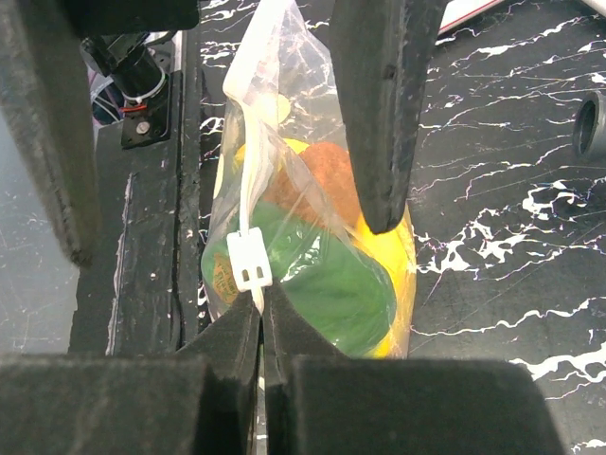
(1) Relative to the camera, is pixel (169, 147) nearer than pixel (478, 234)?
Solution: No.
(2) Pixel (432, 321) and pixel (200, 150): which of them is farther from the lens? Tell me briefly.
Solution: That's pixel (200, 150).
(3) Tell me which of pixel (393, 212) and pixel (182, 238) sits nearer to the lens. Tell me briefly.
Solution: Pixel (393, 212) is nearer.
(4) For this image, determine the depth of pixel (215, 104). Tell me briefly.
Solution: 525mm.
